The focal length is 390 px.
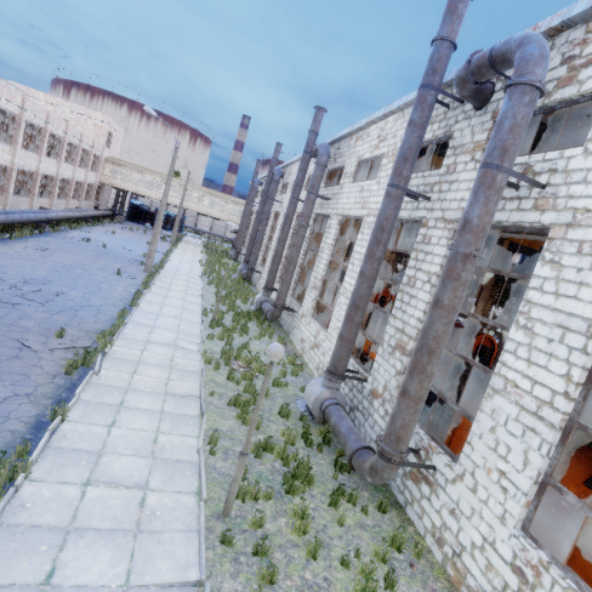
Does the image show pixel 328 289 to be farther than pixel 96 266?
No

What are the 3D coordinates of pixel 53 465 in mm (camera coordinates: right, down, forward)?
(-4497, 3161, 7361)

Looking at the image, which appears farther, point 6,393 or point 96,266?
point 96,266

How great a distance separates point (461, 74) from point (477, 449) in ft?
27.5

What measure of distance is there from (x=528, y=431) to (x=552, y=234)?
358 centimetres

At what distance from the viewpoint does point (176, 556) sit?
6.09 metres

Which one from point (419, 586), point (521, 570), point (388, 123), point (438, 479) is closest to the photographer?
point (521, 570)

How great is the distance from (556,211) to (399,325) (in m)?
5.09

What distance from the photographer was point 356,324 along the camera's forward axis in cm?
1169

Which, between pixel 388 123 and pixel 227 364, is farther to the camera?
pixel 388 123

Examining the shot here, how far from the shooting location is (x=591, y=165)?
663 cm

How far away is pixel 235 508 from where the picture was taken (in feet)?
24.7

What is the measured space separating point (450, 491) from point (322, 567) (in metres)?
3.02

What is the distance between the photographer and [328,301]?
19854mm

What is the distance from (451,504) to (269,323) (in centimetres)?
1559

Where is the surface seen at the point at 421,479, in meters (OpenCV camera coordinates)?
(2.89, 4.21, 8.70)

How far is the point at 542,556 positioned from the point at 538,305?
4.08m

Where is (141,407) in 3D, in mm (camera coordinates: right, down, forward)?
(-3989, 2885, 10173)

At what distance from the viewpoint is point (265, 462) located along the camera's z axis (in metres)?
9.28

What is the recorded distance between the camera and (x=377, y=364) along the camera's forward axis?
11.8 m

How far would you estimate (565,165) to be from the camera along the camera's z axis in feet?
23.4

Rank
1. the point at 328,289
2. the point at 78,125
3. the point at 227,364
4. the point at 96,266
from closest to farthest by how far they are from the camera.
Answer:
1. the point at 227,364
2. the point at 328,289
3. the point at 96,266
4. the point at 78,125

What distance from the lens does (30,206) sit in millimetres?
32996
